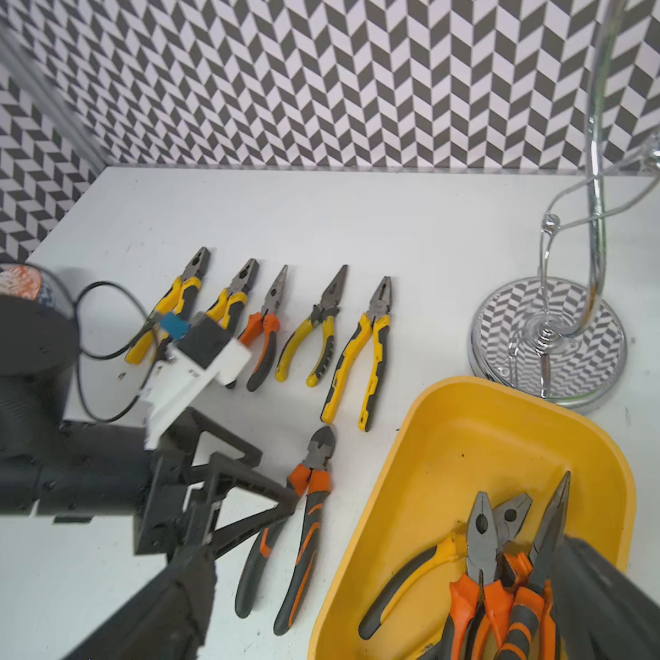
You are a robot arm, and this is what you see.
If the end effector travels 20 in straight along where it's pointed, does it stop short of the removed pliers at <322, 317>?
no
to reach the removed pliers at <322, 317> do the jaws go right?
no
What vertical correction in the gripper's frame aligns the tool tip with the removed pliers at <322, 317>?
down 3.1 in
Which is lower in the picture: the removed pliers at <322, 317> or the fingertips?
the fingertips
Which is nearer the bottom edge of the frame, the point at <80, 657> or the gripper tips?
the point at <80, 657>
